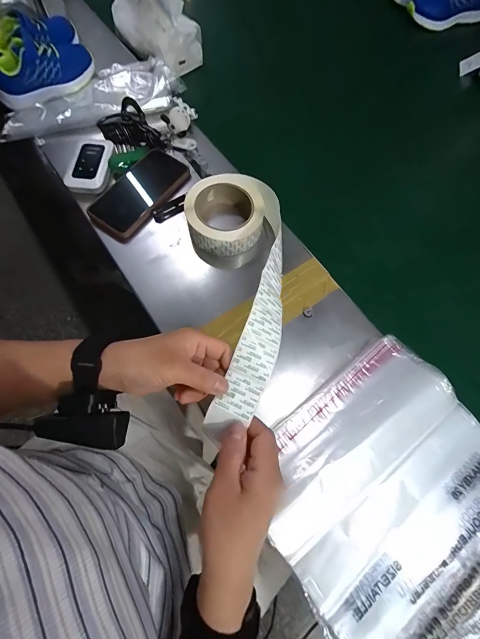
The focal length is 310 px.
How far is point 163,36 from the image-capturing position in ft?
1.860

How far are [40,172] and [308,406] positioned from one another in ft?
5.881

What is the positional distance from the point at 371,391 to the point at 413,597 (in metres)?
0.197

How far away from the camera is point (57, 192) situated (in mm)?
1597

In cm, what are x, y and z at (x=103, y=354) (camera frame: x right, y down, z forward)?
(-12.1, 3.1, 27.6)

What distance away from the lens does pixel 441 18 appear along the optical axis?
696 mm

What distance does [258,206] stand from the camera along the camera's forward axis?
41.3 cm

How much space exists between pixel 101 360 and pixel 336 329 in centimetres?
29.2

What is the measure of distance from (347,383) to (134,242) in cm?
35.6

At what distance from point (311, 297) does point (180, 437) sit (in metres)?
0.290

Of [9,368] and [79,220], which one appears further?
[79,220]

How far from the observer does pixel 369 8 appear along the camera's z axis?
756 millimetres

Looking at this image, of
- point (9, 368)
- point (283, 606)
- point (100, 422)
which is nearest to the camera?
point (100, 422)

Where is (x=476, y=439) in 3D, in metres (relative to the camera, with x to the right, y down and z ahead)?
(0.274, 0.138, 0.363)

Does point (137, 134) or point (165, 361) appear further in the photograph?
point (137, 134)

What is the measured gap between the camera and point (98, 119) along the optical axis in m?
0.516

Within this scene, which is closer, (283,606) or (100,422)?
(100,422)

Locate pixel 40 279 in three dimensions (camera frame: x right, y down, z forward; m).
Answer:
(-1.123, -0.223, 1.741)

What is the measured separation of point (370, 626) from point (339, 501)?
10.6 centimetres

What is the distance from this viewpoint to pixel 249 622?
0.779 ft

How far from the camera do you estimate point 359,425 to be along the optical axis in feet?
1.168

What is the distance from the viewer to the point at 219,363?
0.312 m

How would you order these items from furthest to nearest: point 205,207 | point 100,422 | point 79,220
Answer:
1. point 79,220
2. point 205,207
3. point 100,422
